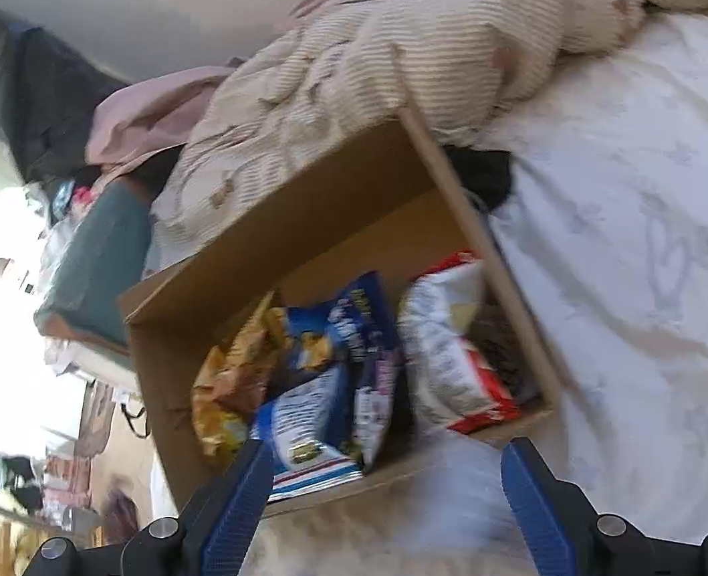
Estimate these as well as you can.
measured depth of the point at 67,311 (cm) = 55.5
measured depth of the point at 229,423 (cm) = 28.2
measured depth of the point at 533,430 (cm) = 23.0
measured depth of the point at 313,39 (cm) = 55.8
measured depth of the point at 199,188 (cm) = 71.4
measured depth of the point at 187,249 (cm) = 73.3
